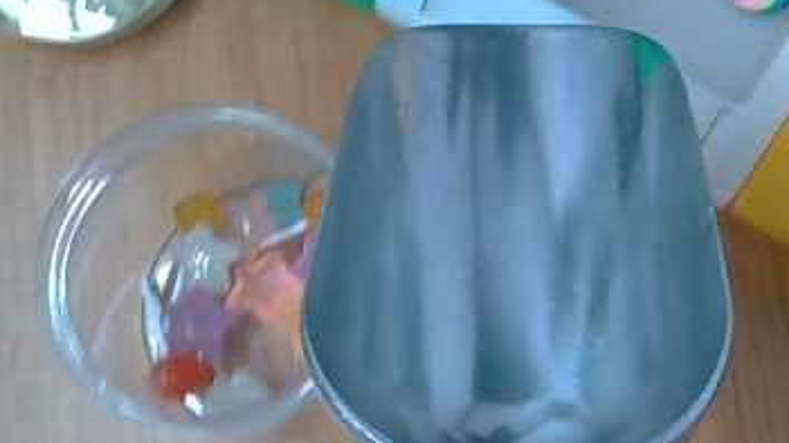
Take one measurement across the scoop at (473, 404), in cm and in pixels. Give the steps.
True size ~ 4.5 cm
Edges: (331, 404), (706, 404)
Size in pixels = 706 - 331 = 375 px
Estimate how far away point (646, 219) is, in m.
0.13
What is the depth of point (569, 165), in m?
0.14
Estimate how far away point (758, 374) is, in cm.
26.8
